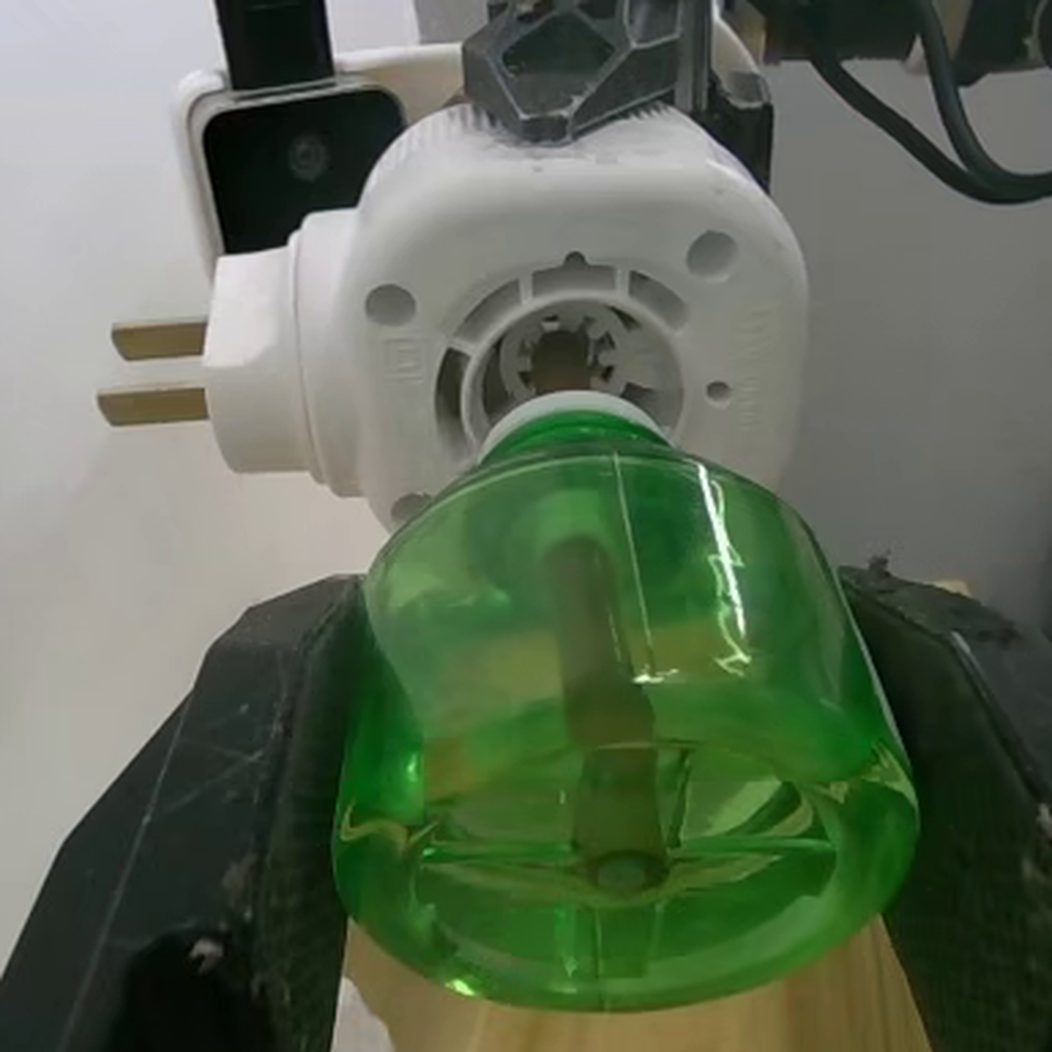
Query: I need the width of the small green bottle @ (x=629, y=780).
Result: 0.039 metres
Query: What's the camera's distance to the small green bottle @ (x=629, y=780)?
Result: 0.073 metres
